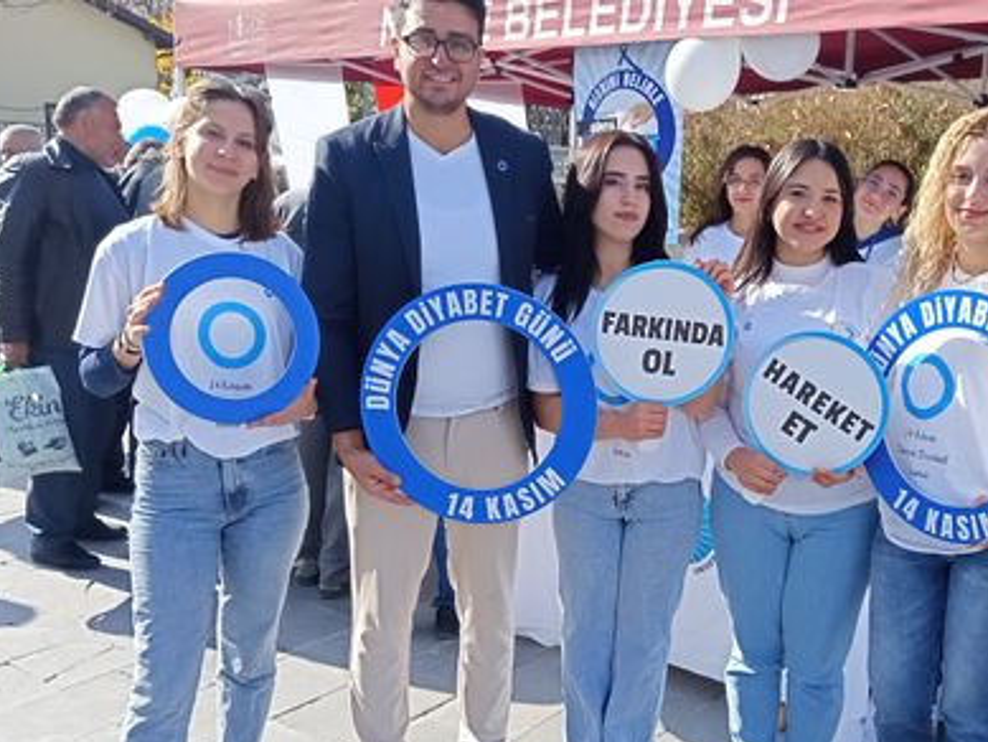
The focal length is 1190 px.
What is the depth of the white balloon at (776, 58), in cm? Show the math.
Opposite edges: (742, 53), (820, 48)
Physical size ≈ 31.2 cm
Size in pixels = sqrt((820 - 742)^2 + (53 - 48)^2) = 78 px
Depth = focal length * physical size / size in pixels = 1190 * 31.2 / 78 = 476.0 cm
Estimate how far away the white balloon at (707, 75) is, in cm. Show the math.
Opposite edges: (663, 75), (740, 75)
Physical size ≈ 30.9 cm
Size in pixels = 740 - 663 = 77 px
Depth = focal length * physical size / size in pixels = 1190 * 30.9 / 77 = 477.5 cm
